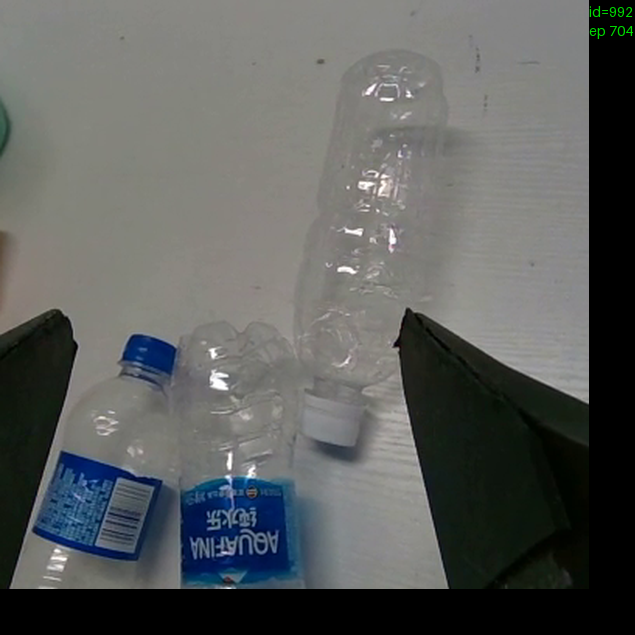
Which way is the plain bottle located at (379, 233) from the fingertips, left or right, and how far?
Right by 6.8 cm.
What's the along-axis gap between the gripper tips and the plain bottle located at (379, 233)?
13.1 cm.
